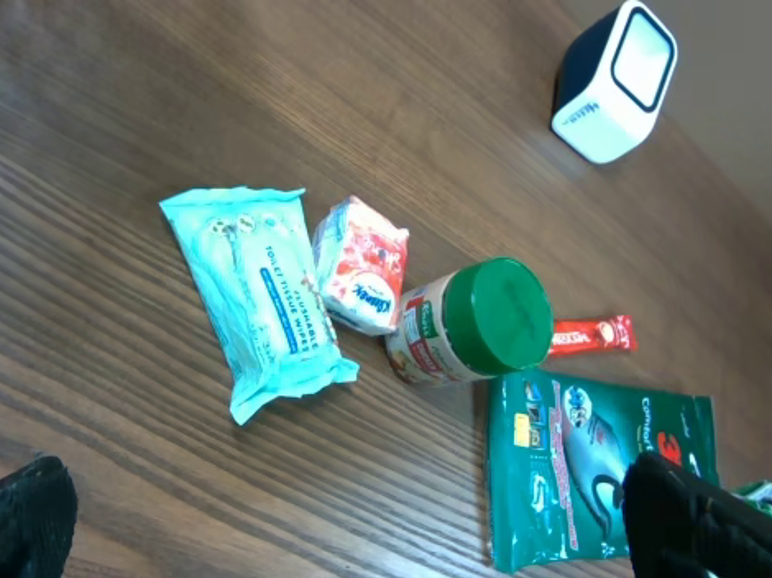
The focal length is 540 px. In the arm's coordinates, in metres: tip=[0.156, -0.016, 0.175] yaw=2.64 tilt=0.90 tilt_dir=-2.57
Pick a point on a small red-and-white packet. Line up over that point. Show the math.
Small red-and-white packet: pixel (600, 335)
Going straight down, the gripper lands at: (136, 470)
Error right in the picture ≈ 0.364 m
Error up in the picture ≈ 0.113 m
Picture right, in the arm's axes = (cos(yaw), sin(yaw)) = (cos(2.64), sin(2.64)) = (-0.877, 0.481)
Picture up, in the arm's axes = (-sin(yaw), cos(yaw)) = (-0.481, -0.877)
Move = error right × picture right + error up × picture up = 0.364 × (-0.877, 0.481) + 0.113 × (-0.481, -0.877) = (-0.374, 0.076) m
Goal = tip + move = (0.156, -0.016) + (-0.374, 0.076) = (-0.218, 0.060) m
Length of the move = √((-0.374)² + 0.076²) = 0.382 m
Lined up before moving (within 0.02 m)? 0.382 ≥ 0.02, so no
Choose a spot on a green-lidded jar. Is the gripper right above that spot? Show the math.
Green-lidded jar: pixel (472, 335)
Going straight down, the gripper lands at: (136, 470)
Error right in the picture ≈ 0.148 m
Error up in the picture ≈ 0.071 m
Picture right, in the arm's axes = (cos(yaw), sin(yaw)) = (cos(2.64), sin(2.64)) = (-0.877, 0.481)
Picture up, in the arm's axes = (-sin(yaw), cos(yaw)) = (-0.481, -0.877)
Move = error right × picture right + error up × picture up = 0.148 × (-0.877, 0.481) + 0.071 × (-0.481, -0.877) = (-0.164, 0.009) m
Goal = tip + move = (0.156, -0.016) + (-0.164, 0.009) = (-0.008, -0.007) m
Length of the move = √((-0.164)² + 0.009²) = 0.164 m
Lined up (within 0.02 m)? 0.164 ≥ 0.02, so no
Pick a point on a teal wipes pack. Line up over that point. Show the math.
Teal wipes pack: pixel (238, 227)
Going straight down, the gripper lands at: (136, 470)
Error right in the picture ≈ 0.031 m
Error up in the picture ≈ 0.124 m
Picture right, in the arm's axes = (cos(yaw), sin(yaw)) = (cos(2.64), sin(2.64)) = (-0.877, 0.481)
Picture up, in the arm's axes = (-sin(yaw), cos(yaw)) = (-0.481, -0.877)
Move = error right × picture right + error up × picture up = 0.031 × (-0.877, 0.481) + 0.124 × (-0.481, -0.877) = (-0.087, -0.094) m
Goal = tip + move = (0.156, -0.016) + (-0.087, -0.094) = (0.069, -0.110) m
Length of the move = √((-0.087)² + (-0.094)²) = 0.128 m
Lined up before moving (within 0.02 m)? 0.128 ≥ 0.02, so no
